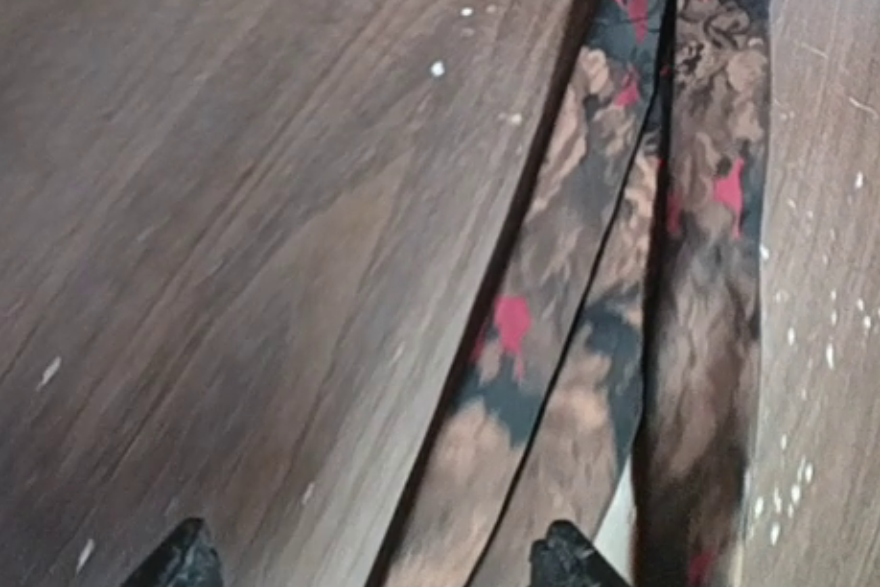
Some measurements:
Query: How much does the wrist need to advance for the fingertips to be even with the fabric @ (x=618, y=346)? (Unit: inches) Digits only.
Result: 2.8
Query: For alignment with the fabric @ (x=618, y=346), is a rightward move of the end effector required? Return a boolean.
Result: true
